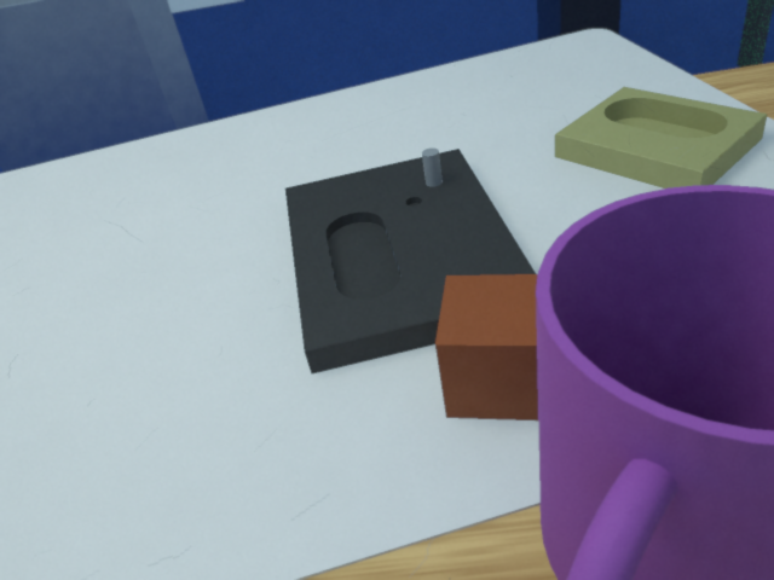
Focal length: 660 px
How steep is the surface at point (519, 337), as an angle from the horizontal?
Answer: 0 degrees
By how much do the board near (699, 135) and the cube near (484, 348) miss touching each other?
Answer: 0.130 m
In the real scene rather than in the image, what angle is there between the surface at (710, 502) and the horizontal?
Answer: 90 degrees
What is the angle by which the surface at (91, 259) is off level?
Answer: 0 degrees
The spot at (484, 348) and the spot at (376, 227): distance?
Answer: 0.136 m
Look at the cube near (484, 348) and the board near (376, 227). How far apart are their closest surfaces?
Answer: 0.004 m
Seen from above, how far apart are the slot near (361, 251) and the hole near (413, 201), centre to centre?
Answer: 0.047 m
